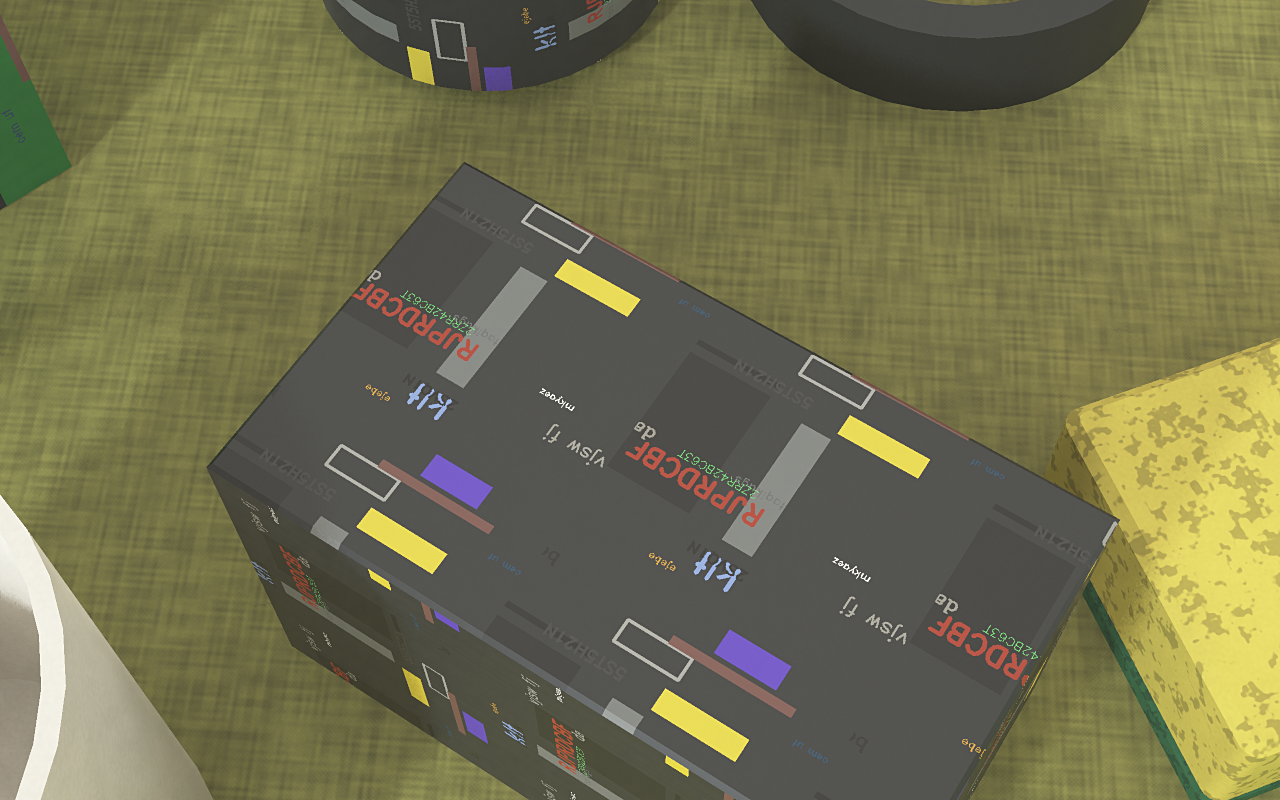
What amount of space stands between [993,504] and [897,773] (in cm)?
4.3

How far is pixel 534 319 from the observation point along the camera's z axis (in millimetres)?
288

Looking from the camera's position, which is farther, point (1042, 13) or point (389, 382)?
point (1042, 13)

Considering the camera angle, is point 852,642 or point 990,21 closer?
point 852,642

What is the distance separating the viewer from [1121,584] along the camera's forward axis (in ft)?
1.066

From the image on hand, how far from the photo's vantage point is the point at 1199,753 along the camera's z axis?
0.316m

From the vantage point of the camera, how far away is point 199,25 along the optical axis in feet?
1.348

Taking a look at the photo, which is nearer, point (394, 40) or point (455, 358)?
point (455, 358)

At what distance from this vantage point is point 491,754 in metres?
0.317

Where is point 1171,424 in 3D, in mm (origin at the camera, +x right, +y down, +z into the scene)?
(91, 4, 324)

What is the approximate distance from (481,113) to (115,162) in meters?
0.077

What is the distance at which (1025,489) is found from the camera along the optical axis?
0.274 m

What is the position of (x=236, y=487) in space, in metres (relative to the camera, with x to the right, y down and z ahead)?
(-0.059, 0.013, 0.277)

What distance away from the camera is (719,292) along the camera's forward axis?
14.86 inches

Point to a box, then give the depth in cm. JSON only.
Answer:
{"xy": [642, 531], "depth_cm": 27.1}

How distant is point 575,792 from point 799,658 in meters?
0.060

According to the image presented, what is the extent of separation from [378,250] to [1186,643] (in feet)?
0.575

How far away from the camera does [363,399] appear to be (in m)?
0.282
